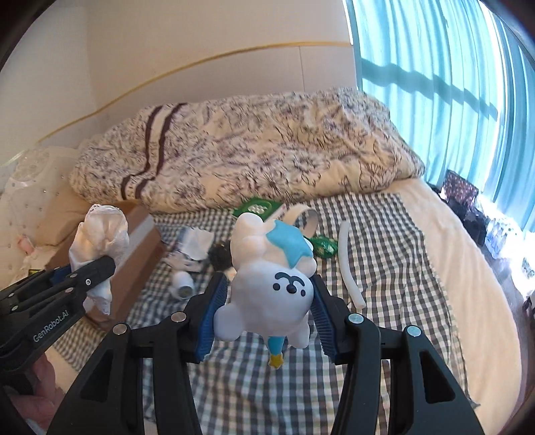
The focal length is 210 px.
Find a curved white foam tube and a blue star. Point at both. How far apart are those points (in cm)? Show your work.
Curved white foam tube: at (355, 295), depth ≈ 30.1 cm
Blue star: at (285, 236), depth ≈ 10.4 cm
Offset across the image ≈ 17.3 cm
Depth offset = 30.1 − 10.4 = 19.7 cm
Distance = √(offset across the image² + depth offset²) = √(17.3² + 19.7²) = 26.2 cm
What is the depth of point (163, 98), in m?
1.113
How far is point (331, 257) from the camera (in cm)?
38.4
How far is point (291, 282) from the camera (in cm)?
9.3
